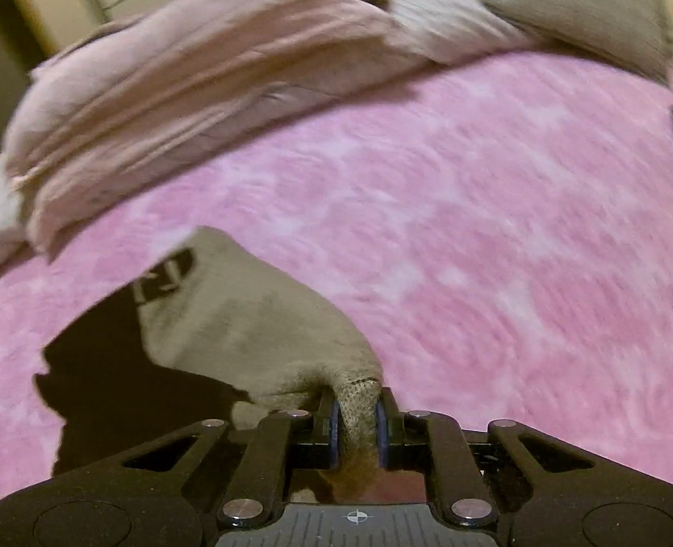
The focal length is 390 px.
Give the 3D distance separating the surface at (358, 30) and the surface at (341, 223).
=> About 282 millimeters apart.
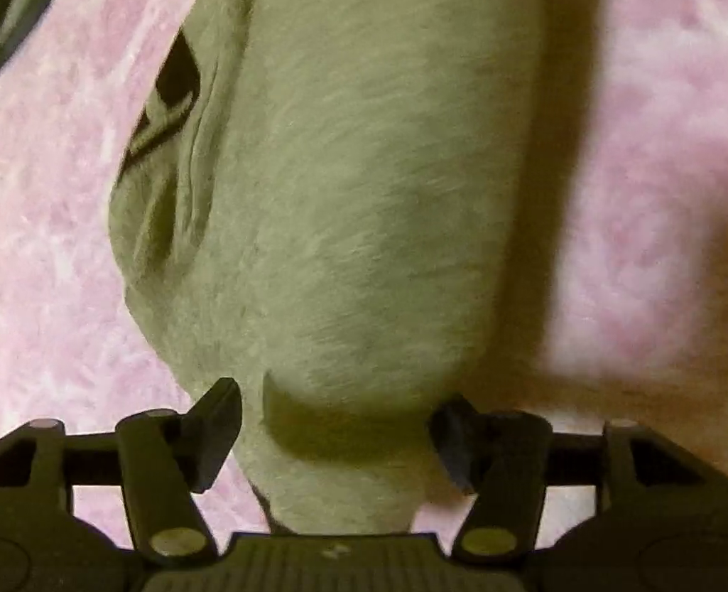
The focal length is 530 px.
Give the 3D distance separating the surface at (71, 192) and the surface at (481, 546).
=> About 464 millimeters apart.
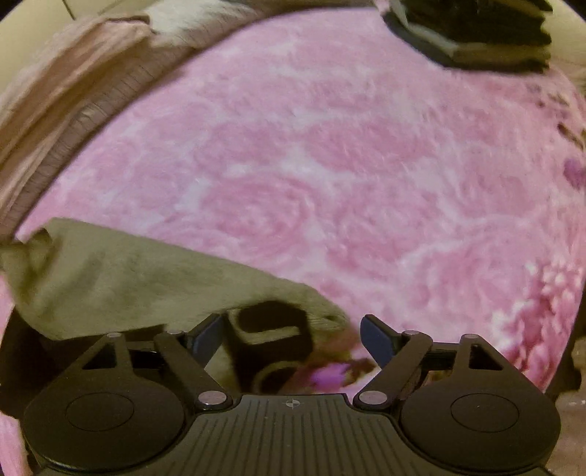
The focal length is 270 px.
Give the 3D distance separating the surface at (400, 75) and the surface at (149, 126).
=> About 407 millimeters apart.
